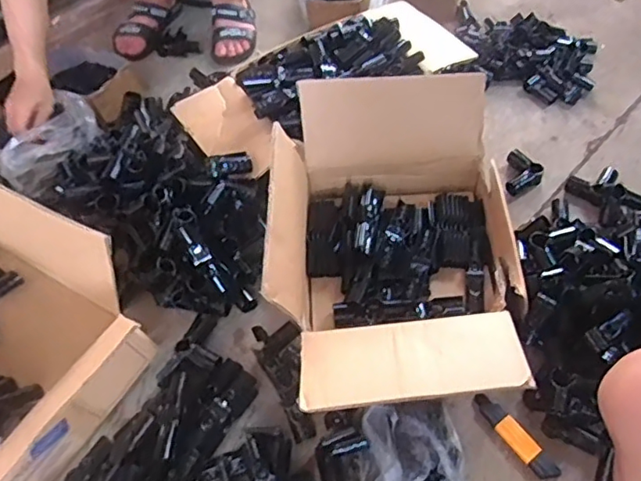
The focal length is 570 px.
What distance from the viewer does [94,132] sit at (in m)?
1.204

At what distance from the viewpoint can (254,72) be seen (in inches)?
44.66

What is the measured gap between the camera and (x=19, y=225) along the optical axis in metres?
0.865

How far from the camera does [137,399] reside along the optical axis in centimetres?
93.3

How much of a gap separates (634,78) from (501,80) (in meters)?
0.366

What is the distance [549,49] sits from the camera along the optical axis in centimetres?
123.6

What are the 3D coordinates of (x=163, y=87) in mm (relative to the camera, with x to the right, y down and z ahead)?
(-360, -359, 1403)

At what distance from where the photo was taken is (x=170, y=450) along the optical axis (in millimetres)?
807

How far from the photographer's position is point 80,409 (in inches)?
34.23

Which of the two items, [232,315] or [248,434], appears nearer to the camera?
[248,434]

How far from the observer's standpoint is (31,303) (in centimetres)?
95.4

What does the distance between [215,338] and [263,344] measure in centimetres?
11.8

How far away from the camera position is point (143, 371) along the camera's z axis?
947 millimetres

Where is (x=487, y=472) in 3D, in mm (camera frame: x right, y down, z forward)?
(241, 335, 794)

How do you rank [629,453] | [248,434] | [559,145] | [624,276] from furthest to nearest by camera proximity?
[559,145] > [248,434] > [624,276] > [629,453]

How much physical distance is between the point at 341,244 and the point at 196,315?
27.9 centimetres

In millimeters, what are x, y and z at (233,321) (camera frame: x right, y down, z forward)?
(-140, 134, 976)

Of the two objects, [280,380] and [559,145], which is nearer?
[280,380]

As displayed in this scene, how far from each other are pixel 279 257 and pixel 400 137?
0.317 meters

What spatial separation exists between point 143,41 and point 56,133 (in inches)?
19.15

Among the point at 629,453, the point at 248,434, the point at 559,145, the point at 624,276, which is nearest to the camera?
the point at 629,453

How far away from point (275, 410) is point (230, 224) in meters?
0.316

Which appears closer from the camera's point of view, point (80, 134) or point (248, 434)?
point (248, 434)
